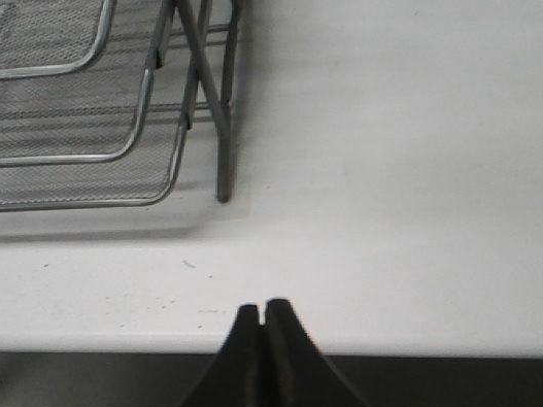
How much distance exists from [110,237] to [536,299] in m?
0.304

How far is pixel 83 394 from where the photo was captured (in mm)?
1086

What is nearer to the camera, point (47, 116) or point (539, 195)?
point (539, 195)

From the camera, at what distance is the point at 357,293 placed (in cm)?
34.4

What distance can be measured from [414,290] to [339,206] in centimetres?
8.2

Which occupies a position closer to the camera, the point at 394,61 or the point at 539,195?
the point at 539,195

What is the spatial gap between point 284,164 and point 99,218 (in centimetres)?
15.8

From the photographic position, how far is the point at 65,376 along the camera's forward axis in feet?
3.496

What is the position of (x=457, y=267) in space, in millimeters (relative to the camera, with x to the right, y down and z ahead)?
(124, 42, 342)

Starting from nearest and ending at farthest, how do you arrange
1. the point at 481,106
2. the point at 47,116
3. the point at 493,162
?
1. the point at 493,162
2. the point at 481,106
3. the point at 47,116

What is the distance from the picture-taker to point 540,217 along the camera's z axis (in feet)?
1.148

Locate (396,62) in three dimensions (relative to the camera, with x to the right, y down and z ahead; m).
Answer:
(0.108, -0.123, 0.446)

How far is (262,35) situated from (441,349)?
328 millimetres

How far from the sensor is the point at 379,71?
0.443 m

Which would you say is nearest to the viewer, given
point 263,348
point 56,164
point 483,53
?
point 263,348

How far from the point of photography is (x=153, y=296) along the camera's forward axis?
0.368 metres

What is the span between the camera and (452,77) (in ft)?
1.398

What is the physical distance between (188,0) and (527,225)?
27.1cm

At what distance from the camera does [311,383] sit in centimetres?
7.8

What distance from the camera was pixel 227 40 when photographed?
1.526 feet

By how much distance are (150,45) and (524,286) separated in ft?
0.913

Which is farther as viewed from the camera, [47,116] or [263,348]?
[47,116]

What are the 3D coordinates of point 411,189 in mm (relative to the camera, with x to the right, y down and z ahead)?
(103, -11, 378)
